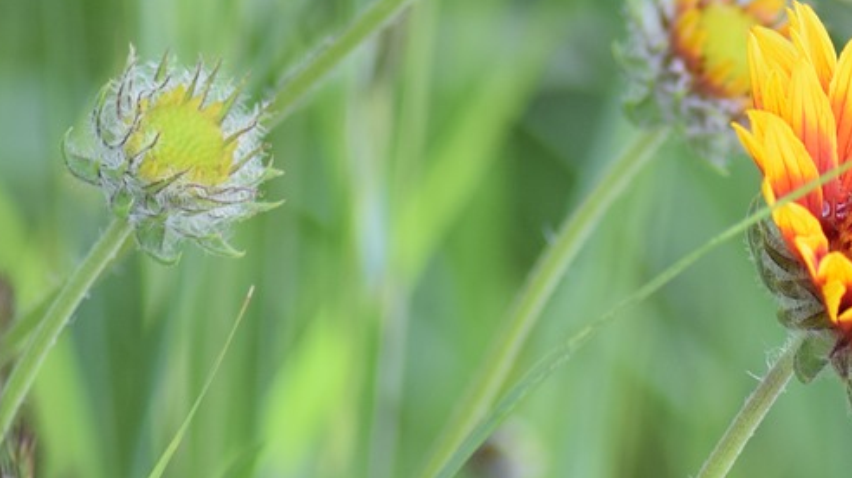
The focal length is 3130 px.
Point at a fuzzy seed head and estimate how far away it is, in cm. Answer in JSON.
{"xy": [175, 155], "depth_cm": 28.7}
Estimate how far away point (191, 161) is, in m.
0.287
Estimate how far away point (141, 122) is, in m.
0.288
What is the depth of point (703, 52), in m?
0.343
